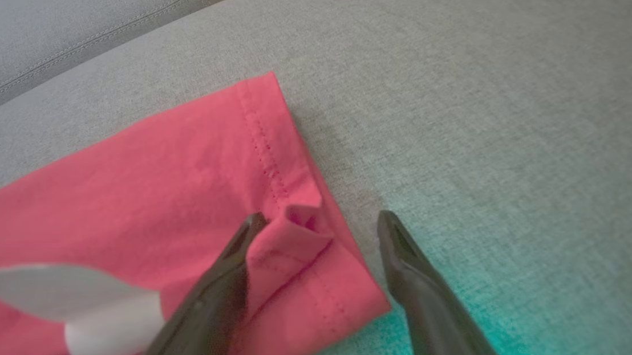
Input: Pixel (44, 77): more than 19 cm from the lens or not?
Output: yep
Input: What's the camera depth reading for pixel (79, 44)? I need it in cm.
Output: 37.4
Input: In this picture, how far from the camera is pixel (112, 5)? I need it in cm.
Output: 38.4
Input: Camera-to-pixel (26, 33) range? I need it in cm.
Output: 37.9
